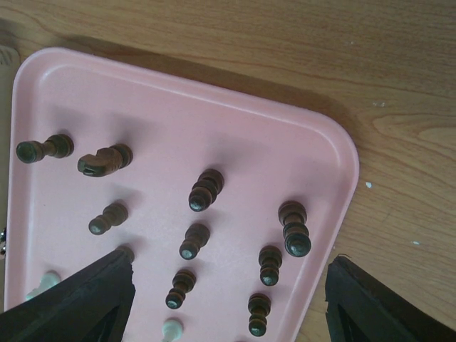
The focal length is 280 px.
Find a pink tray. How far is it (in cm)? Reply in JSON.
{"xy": [278, 152], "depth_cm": 17.1}
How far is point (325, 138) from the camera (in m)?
0.164
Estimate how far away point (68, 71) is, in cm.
18.0
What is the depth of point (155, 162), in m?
0.186
